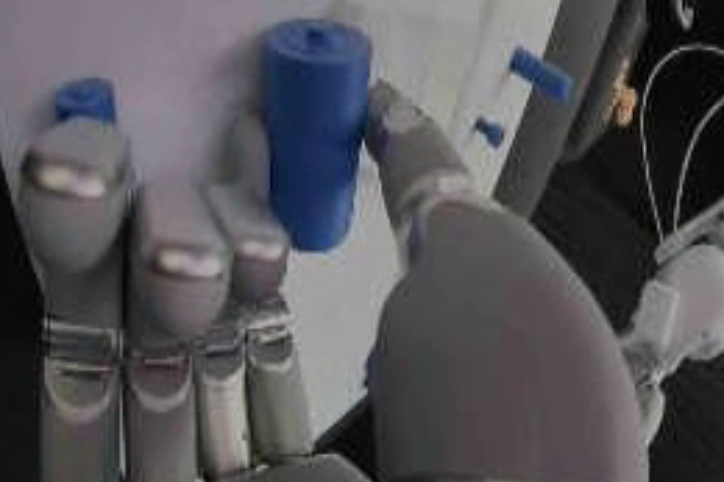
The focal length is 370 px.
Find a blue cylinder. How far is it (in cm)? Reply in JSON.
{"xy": [316, 76], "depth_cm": 9.9}
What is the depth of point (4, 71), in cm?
6.4
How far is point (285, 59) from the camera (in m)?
0.10
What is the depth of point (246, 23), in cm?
10.1
